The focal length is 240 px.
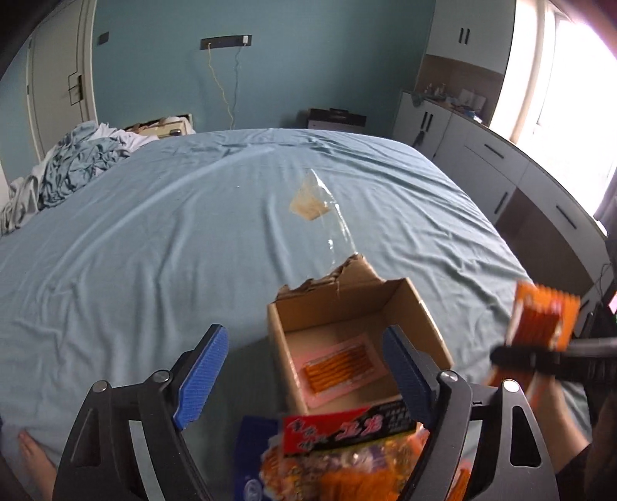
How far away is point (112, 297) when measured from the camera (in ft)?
0.906

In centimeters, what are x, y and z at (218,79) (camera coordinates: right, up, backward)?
(-60.0, 125.6, -119.2)

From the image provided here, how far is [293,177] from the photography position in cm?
55.6

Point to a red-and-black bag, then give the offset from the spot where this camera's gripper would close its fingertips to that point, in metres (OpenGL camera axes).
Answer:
(347, 428), offset (0.036, -0.106, -0.035)

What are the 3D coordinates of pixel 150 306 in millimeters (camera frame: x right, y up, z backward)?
(-221, -62, -283)

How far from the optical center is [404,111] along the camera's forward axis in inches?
59.49

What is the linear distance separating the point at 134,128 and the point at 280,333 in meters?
1.580

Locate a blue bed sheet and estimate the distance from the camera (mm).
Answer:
[154,251], 349 mm

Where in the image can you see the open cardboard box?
[420, 308]

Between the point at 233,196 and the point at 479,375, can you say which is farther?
the point at 233,196

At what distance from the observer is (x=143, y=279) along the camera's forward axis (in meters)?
0.308

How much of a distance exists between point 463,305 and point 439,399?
1.244ft

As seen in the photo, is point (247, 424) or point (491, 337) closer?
point (247, 424)

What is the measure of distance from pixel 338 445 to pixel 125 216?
1.770ft

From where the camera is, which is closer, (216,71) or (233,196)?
(233,196)

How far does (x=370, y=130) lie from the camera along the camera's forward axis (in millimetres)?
1746

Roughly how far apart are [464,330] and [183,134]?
154.7cm

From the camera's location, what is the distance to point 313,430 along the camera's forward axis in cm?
15.9

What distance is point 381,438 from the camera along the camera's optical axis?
171 millimetres

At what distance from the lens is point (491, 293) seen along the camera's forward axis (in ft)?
1.226
